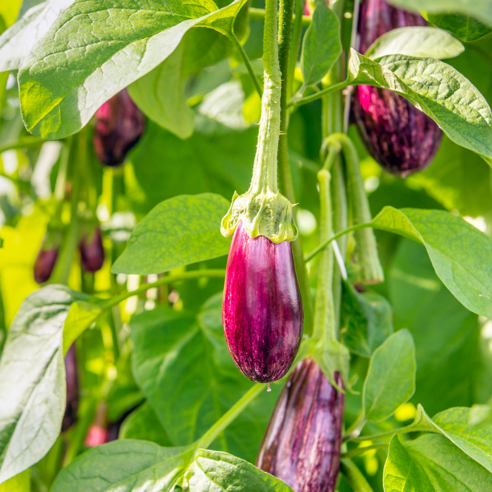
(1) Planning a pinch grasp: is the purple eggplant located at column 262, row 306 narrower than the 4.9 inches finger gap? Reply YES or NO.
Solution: YES.
